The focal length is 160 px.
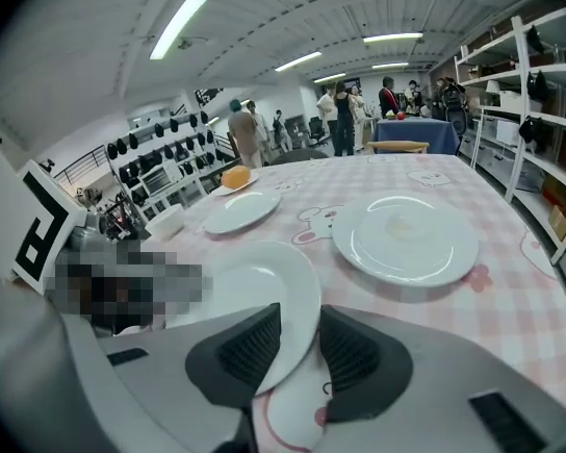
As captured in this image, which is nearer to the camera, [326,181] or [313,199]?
[313,199]

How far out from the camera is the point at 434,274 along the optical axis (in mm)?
85

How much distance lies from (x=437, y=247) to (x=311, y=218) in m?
0.154

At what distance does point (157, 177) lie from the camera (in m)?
1.585

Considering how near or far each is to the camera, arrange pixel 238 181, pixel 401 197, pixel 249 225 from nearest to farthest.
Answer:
pixel 401 197 → pixel 249 225 → pixel 238 181

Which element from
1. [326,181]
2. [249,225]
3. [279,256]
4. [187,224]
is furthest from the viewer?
[187,224]

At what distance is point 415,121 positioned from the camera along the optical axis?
0.826m

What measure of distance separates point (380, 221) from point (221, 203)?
36.8cm

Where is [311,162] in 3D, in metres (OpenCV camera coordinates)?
(0.087, -0.199, 0.464)

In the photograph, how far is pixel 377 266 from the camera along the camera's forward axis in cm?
11.3

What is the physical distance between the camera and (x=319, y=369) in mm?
77

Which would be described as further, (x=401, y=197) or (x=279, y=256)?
(x=401, y=197)

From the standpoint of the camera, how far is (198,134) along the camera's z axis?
2708mm

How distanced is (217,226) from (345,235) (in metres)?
0.213

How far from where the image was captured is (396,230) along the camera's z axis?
0.458ft

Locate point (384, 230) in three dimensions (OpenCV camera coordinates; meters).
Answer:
(0.107, 0.004, 0.146)

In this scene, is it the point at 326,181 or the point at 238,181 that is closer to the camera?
the point at 326,181

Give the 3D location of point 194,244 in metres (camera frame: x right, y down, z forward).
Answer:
(-0.159, 0.031, 0.265)

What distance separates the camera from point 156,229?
309 mm

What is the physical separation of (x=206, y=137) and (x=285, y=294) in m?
3.649

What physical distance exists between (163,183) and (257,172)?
5.704 feet

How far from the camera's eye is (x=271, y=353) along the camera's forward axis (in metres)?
0.083

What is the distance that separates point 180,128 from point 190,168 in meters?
0.786
